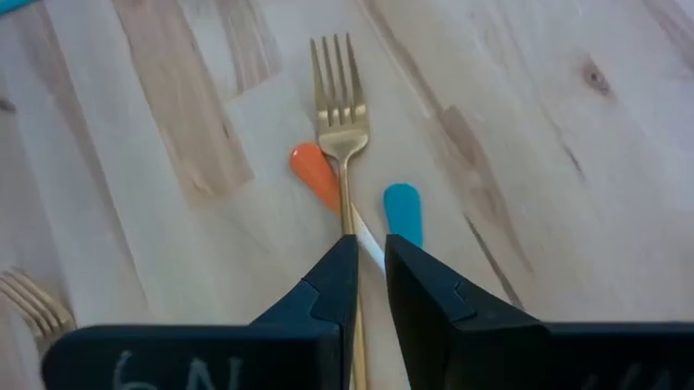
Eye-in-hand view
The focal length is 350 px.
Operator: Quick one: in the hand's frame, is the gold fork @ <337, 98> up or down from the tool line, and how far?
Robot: up: 0.038 m
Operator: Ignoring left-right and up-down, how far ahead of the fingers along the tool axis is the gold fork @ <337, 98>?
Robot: approximately 0.097 m
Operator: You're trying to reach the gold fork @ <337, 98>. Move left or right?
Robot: left
